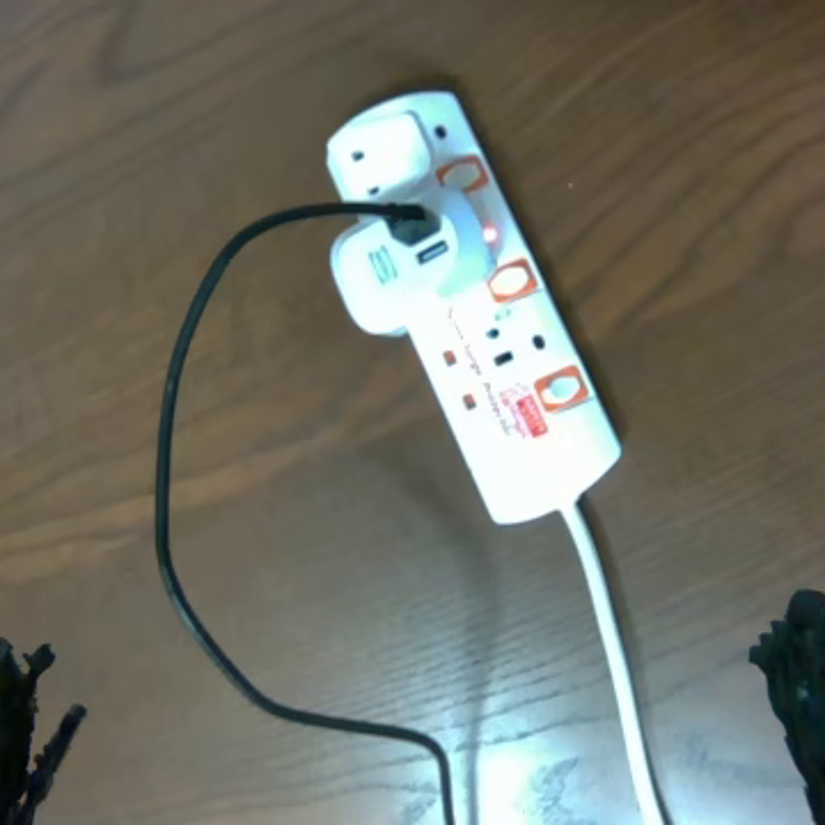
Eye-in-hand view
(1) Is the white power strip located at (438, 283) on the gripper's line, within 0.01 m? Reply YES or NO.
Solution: NO
